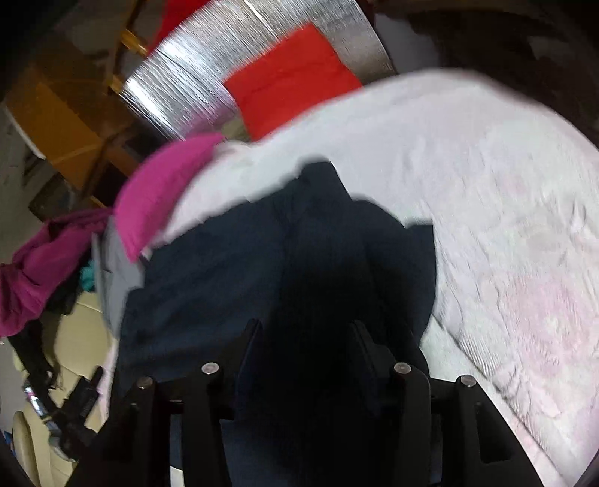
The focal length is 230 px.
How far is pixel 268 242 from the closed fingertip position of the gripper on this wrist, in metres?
0.098

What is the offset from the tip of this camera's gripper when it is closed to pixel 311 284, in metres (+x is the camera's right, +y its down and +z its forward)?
(0.005, -0.022, 0.019)

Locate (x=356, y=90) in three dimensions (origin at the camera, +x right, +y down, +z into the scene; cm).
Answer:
(15.9, -51.2, 52.8)

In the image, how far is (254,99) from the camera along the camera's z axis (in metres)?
0.617

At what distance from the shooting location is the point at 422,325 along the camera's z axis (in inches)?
4.85

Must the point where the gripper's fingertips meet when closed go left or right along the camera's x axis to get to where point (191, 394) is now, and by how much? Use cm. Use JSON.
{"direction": "left", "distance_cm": 3.6}

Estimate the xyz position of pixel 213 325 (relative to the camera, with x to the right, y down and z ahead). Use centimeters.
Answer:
(-7.5, 5.2, 17.8)

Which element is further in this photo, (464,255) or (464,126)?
(464,126)

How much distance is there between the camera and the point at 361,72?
631 mm

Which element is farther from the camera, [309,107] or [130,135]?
[130,135]

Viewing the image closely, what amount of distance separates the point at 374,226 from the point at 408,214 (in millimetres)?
64

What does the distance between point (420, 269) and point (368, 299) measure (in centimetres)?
4.5

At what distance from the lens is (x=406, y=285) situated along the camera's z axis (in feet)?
0.434

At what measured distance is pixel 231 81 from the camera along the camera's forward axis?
628 millimetres

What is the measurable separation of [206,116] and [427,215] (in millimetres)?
967

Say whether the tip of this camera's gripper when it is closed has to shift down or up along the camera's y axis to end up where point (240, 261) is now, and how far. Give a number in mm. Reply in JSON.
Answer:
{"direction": "up", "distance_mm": 38}

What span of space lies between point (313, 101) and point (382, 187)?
49.2cm

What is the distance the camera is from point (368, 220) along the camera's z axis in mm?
170

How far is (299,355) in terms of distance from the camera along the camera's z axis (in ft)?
0.428

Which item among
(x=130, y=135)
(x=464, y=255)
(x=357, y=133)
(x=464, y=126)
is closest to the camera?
(x=464, y=255)

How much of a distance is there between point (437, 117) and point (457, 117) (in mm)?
33

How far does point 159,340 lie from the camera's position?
20.0cm

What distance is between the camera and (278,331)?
0.470 feet

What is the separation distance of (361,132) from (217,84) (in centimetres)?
72.8

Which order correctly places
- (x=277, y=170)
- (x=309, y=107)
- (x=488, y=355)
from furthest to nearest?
(x=309, y=107)
(x=277, y=170)
(x=488, y=355)

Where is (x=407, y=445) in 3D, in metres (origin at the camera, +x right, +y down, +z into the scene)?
(0.027, 0.047, 0.041)

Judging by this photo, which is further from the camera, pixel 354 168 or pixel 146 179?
pixel 146 179
